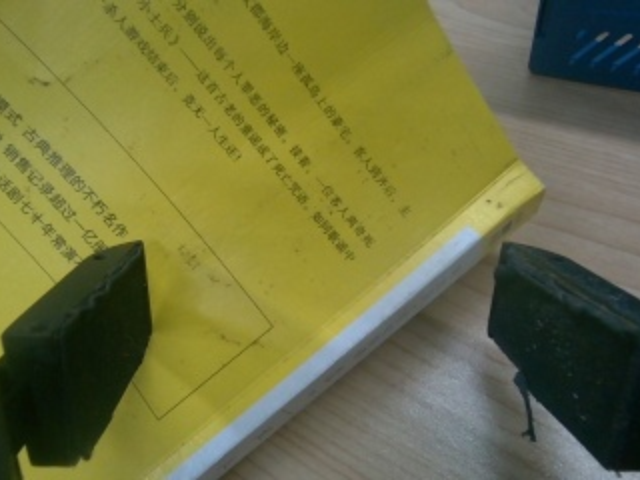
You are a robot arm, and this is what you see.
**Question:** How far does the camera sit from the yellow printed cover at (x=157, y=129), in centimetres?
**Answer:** Approximately 8.7cm.

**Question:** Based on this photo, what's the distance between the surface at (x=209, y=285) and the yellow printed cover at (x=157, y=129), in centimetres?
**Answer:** Looks like 3.5cm.

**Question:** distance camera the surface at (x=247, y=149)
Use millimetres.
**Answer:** I'd say 91mm.

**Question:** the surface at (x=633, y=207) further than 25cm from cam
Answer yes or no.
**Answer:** no

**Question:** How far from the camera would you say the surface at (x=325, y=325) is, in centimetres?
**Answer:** It's roughly 9.4cm from the lens.

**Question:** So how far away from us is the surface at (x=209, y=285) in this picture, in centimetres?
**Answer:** Somewhere near 9.2cm.

